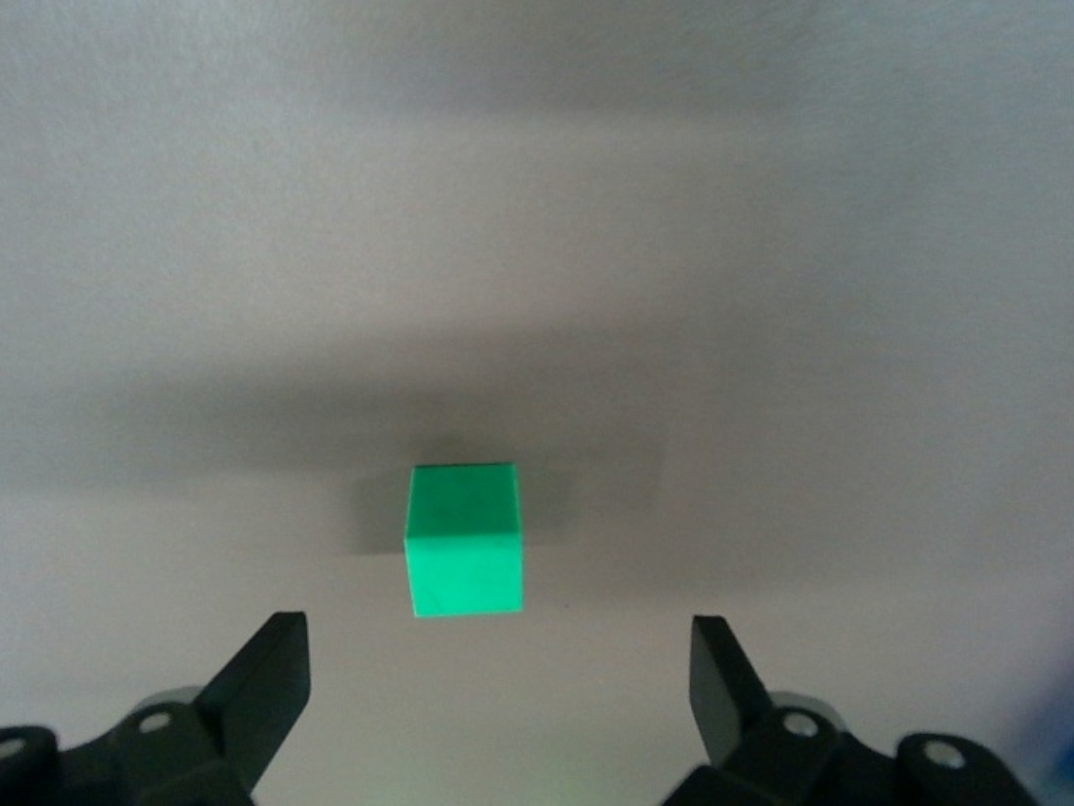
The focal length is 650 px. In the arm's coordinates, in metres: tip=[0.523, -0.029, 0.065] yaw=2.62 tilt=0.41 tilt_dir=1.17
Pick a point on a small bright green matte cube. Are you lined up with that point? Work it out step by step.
Small bright green matte cube: at (465, 541)
Going straight down, the gripper lands at: (500, 586)
Gap right in the image ≈ -0.009 m
Gap up in the image ≈ 0.016 m
Image right, in the arm's axes = (cos(yaw), sin(yaw)) = (cos(2.62), sin(2.62)) = (-0.867, 0.498)
Image up, in the arm's axes = (-sin(yaw), cos(yaw)) = (-0.498, -0.867)
Move = gap right × image right + gap up × image up = -0.009 × (-0.867, 0.498) + 0.016 × (-0.498, -0.867) = (0.000, -0.018) m
Target = tip + move = (0.523, -0.029) + (0.000, -0.018) = (0.523, -0.047) m
Distance to move = √(0.000² + (-0.018)²) = 0.018 m
Lined up (within 0.02 m)? 0.018 < 0.02, so yes
